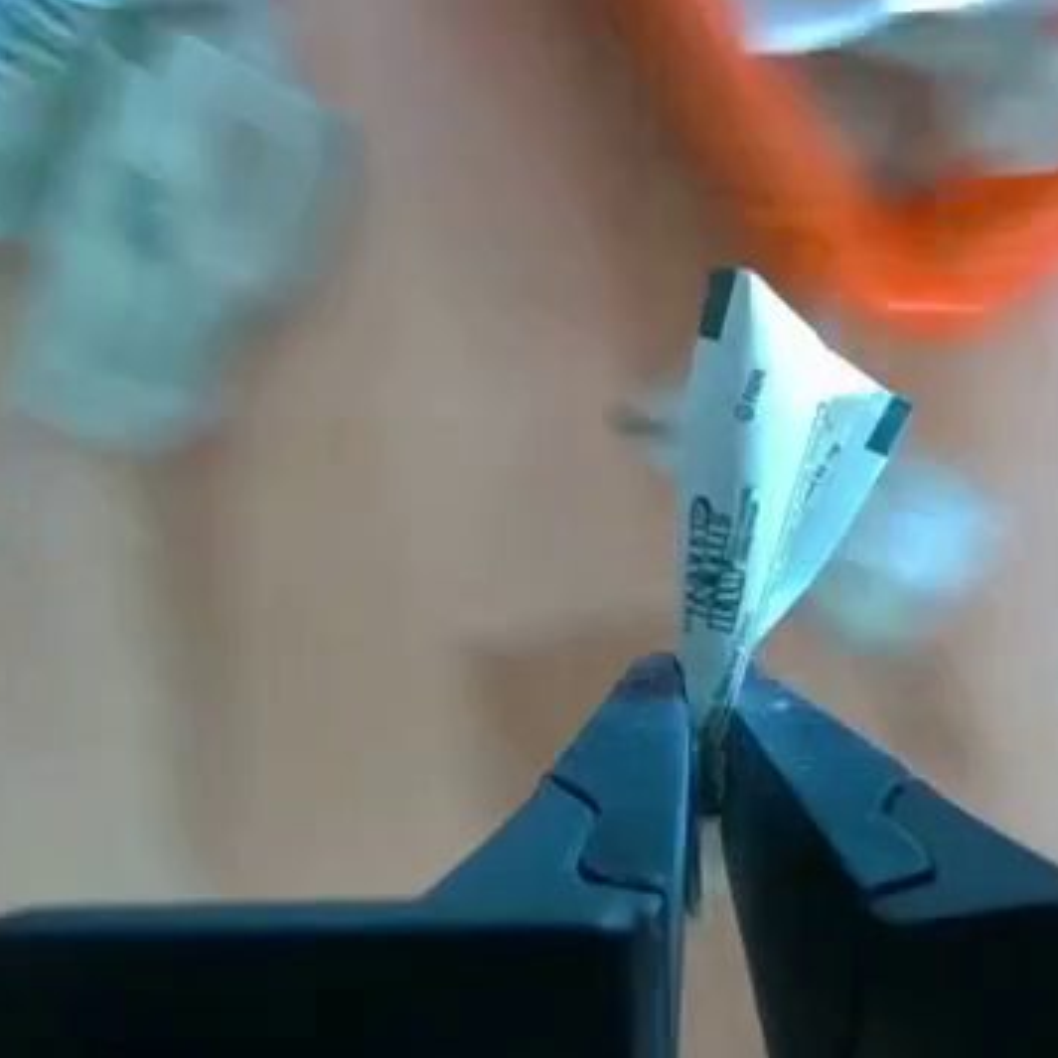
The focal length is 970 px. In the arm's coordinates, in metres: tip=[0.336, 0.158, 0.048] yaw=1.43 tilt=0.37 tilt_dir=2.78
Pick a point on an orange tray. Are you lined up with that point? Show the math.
Orange tray: pixel (931, 257)
Spot straight below the gripper: (651, 638)
Error right in the picture ≈ 0.037 m
Error up in the picture ≈ 0.058 m
Picture right, in the arm's axes = (cos(yaw), sin(yaw)) = (cos(1.43), sin(1.43)) = (0.140, 0.990)
Picture up, in the arm's axes = (-sin(yaw), cos(yaw)) = (-0.990, 0.140)
Move = error right × picture right + error up × picture up = 0.037 × (0.140, 0.990) + 0.058 × (-0.990, 0.140) = (-0.052, 0.045) m
Target = tip + move = (0.336, 0.158) + (-0.052, 0.045) = (0.284, 0.203) m
Length of the move = √((-0.052)² + 0.045²) = 0.069 m
Lined up (within 0.02 m)? 0.069 ≥ 0.02, so no
